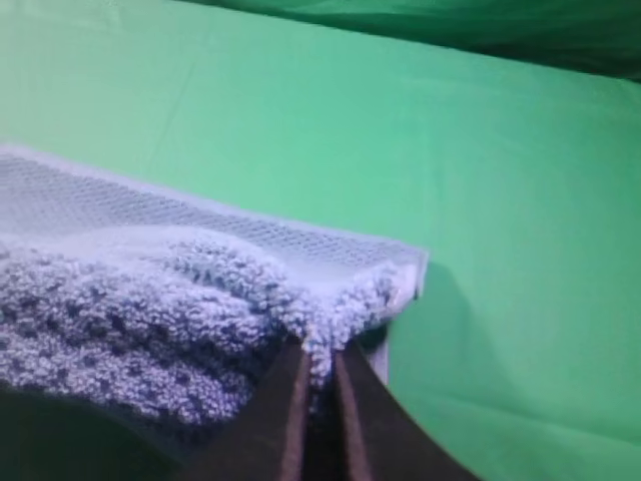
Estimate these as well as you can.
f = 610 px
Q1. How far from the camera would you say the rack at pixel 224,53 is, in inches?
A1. rack not found

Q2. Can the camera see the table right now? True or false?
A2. true

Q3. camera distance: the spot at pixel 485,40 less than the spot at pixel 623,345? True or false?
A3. false

